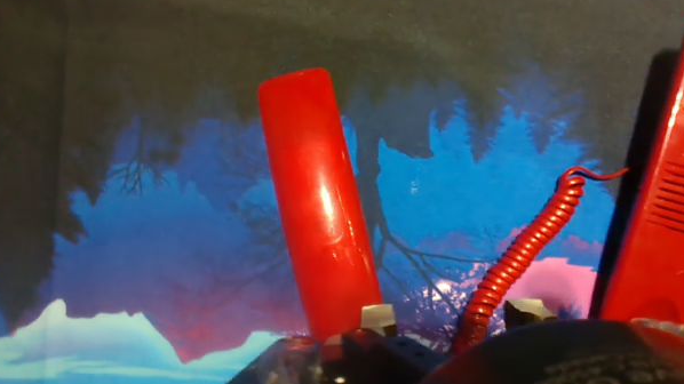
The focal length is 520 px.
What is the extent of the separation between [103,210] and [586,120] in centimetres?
32.2

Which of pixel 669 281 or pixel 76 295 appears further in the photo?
pixel 76 295

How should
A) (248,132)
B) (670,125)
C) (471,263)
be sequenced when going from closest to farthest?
(670,125)
(471,263)
(248,132)

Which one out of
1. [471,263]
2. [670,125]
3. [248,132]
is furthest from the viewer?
[248,132]

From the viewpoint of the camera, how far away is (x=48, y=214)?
1.178ft

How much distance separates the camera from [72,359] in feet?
1.14

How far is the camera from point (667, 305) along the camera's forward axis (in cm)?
28.2

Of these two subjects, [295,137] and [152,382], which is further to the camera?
[152,382]

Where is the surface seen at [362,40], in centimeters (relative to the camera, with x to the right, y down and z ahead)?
(1.3, -10.1, 34.6)

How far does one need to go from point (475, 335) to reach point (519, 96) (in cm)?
15.4

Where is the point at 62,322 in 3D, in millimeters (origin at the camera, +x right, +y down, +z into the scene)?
(-185, 87, 350)

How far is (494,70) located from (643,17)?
10.0cm

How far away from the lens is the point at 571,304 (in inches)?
12.49

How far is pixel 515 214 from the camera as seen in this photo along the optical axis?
326mm

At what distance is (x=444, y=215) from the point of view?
0.33 meters

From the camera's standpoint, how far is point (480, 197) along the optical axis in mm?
329

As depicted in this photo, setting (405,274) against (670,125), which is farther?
(405,274)

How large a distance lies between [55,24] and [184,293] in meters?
0.21

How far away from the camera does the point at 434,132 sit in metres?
0.34

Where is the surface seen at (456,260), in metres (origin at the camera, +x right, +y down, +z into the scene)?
(0.073, 0.043, 0.327)

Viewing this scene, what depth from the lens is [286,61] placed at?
0.35 meters

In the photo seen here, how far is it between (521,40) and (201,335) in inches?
11.12

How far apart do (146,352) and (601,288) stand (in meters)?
0.29
